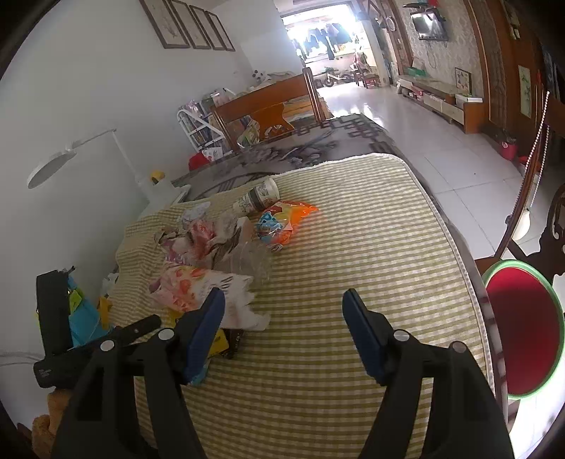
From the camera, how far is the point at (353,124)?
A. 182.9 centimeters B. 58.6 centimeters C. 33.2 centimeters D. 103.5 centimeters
B
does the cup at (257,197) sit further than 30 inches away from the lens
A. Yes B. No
B
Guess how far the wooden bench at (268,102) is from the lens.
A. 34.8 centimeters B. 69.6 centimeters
B
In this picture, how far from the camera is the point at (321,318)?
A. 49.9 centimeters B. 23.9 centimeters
B
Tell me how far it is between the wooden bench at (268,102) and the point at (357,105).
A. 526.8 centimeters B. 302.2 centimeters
B
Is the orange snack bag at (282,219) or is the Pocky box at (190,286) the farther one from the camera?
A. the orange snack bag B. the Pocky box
A
